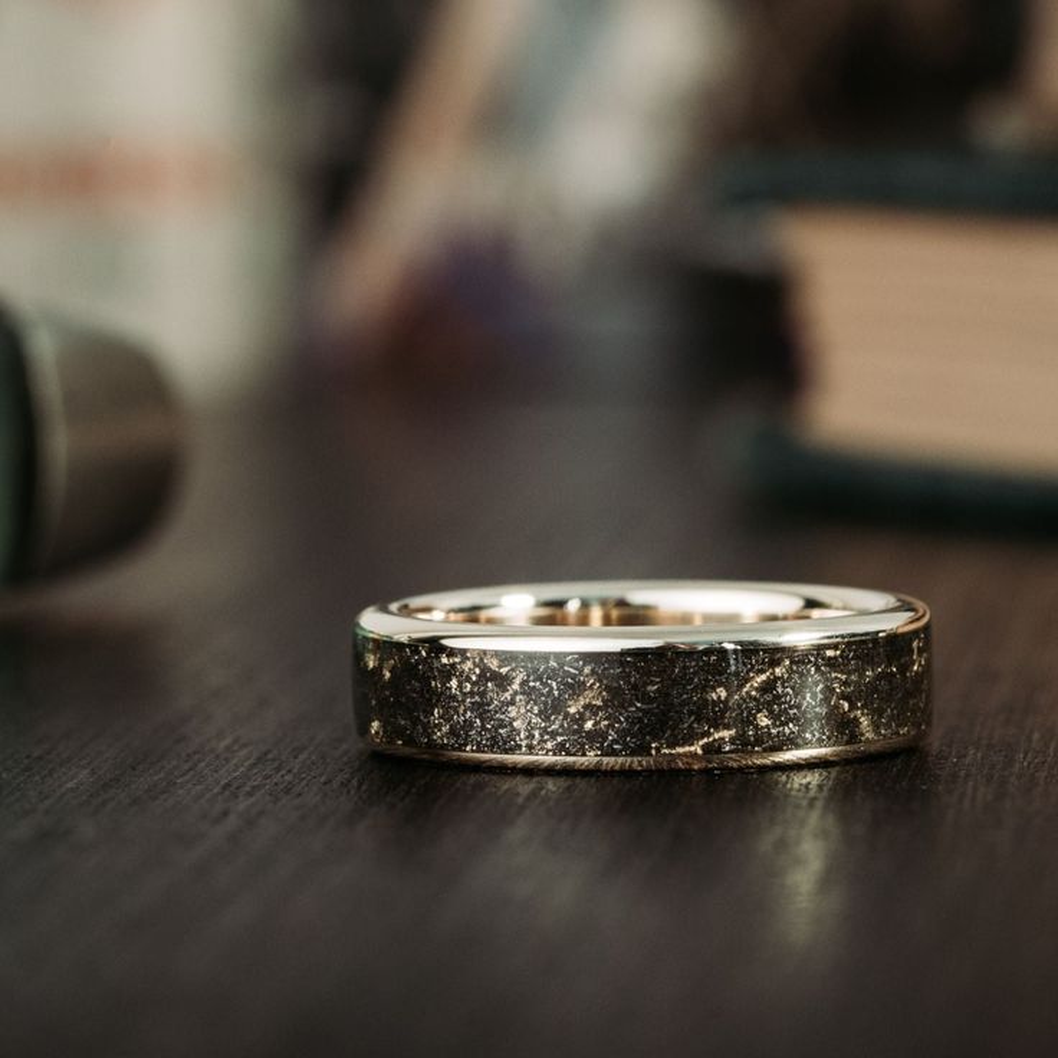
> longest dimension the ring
0.024 m
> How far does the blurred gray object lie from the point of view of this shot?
0.180 m
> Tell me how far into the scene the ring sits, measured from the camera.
0.129 m
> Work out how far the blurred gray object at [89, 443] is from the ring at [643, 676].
0.060 m
